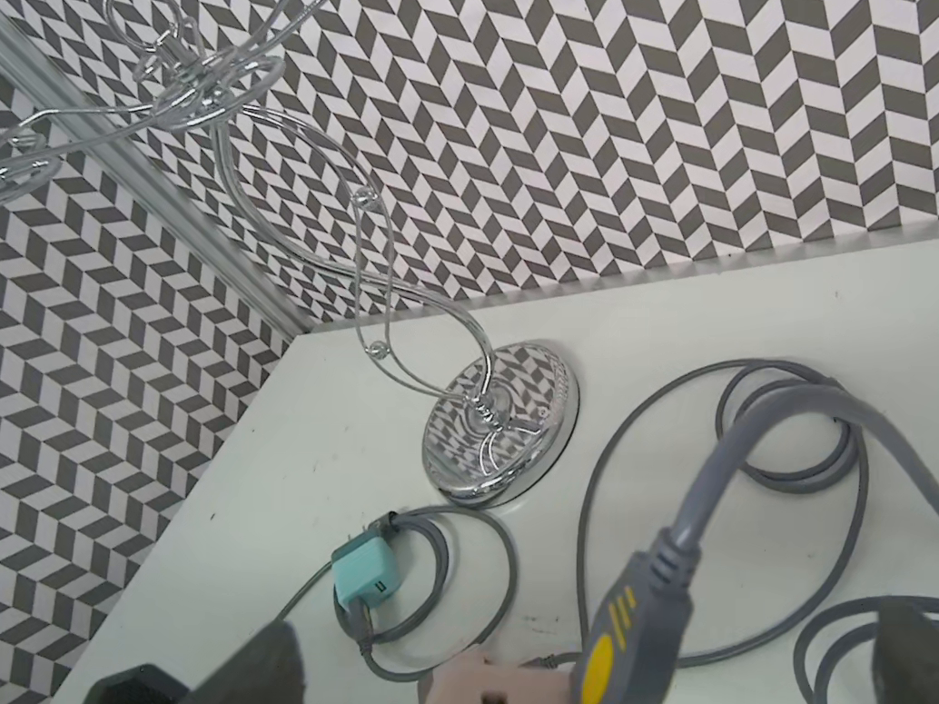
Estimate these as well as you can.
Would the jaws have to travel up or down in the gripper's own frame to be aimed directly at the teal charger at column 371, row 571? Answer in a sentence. In the tool frame, the vertical direction toward the teal charger at column 371, row 571 is down.
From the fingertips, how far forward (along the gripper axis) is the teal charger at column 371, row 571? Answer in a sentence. The along-axis distance from the fingertips to the teal charger at column 371, row 571 works out to 24.5 centimeters.
